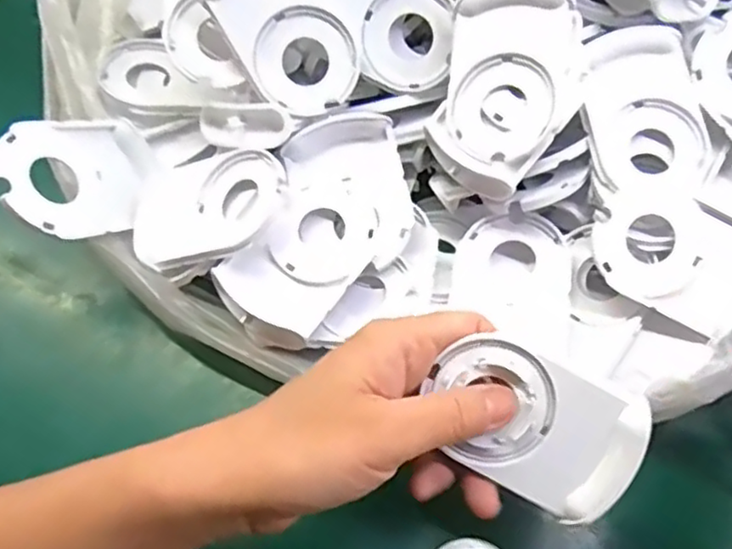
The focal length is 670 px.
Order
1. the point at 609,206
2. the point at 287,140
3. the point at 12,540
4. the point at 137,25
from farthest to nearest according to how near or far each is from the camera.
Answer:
the point at 137,25
the point at 287,140
the point at 609,206
the point at 12,540

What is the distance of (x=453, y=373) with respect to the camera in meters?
0.26

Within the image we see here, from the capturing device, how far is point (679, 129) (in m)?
0.33

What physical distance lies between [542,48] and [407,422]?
19.9 cm

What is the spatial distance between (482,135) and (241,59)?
12.6 cm

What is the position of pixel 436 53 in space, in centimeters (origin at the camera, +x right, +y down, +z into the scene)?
(3.8, -11.6, 36.2)

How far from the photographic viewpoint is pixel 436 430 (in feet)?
0.76

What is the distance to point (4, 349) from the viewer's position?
13.65 inches

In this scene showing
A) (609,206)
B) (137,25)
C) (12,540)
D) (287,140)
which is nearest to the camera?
(12,540)

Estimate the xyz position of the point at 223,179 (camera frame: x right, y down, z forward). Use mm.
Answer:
(-71, -47, 345)

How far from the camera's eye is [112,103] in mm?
411

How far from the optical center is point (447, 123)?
0.34 m

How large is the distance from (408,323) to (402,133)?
0.14m

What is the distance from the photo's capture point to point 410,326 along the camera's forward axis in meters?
0.25

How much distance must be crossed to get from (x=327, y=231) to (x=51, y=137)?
138 mm

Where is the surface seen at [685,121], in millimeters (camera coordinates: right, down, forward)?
(158, -75, 328)

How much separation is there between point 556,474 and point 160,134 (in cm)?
28.1

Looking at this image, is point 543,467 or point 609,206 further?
point 609,206

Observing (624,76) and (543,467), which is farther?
(624,76)

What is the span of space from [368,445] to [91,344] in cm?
19.2

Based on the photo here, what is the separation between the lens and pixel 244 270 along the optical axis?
0.33 m

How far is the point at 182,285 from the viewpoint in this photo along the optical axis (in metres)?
0.34
